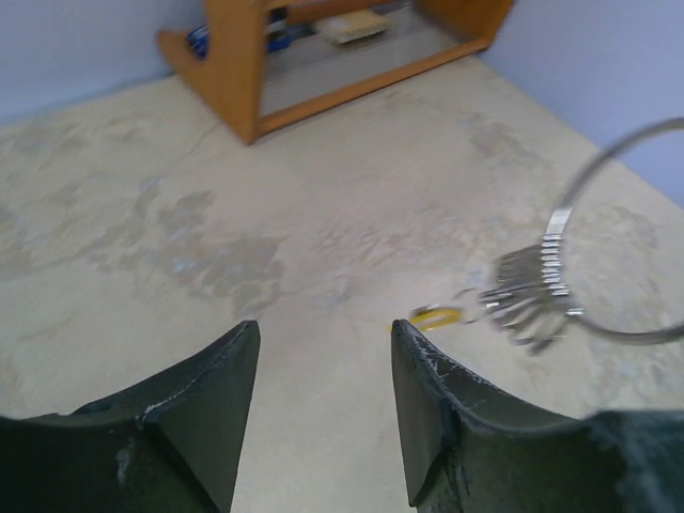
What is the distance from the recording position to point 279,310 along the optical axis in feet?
1.196

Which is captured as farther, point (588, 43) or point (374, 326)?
point (588, 43)

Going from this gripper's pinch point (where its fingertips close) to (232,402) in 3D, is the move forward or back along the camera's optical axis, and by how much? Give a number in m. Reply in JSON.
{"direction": "back", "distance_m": 0.036}

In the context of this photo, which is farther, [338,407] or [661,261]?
[661,261]

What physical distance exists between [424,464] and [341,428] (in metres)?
0.248

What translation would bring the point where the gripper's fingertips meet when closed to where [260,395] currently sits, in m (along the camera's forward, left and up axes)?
(0.174, 0.060, -0.081)

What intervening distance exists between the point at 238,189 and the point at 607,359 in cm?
40.7

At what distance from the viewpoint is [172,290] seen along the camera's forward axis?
355 mm

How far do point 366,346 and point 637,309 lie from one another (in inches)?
12.35

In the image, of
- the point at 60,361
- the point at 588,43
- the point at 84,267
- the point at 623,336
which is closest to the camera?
the point at 60,361

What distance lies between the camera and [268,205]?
425 millimetres

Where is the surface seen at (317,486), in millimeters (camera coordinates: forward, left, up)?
(297, 21, -163)

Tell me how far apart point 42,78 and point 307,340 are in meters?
0.405

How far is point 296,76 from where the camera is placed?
55.4 centimetres

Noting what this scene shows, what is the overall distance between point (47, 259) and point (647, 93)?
2.450ft

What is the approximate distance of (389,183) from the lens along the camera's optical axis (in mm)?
478

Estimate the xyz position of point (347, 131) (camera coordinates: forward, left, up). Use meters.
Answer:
(0.512, -0.001, 0.158)

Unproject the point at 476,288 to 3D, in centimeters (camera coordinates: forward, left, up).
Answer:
(42.1, -13.1, -2.8)

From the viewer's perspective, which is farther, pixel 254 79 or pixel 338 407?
pixel 254 79

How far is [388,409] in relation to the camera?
1.105 ft

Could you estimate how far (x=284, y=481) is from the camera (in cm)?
29.4

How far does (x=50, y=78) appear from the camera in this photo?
44.8 centimetres

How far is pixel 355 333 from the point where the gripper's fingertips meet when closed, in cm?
22.3

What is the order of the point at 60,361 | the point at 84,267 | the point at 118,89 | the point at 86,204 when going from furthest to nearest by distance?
the point at 118,89, the point at 86,204, the point at 84,267, the point at 60,361

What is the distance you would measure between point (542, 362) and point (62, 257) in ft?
1.443

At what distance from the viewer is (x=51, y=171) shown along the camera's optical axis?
39.6 cm

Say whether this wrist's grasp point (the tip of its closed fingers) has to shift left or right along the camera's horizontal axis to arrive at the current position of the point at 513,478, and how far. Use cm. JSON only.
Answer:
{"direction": "right", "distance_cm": 2.9}
